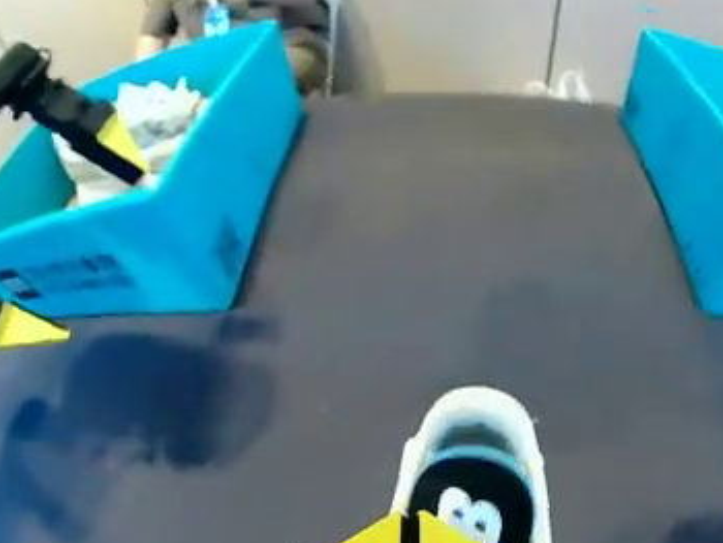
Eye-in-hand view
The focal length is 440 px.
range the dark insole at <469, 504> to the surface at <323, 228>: 29.5 centimeters.
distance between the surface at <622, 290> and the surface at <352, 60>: 147.3 centimeters.
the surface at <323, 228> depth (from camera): 40.8 centimeters.
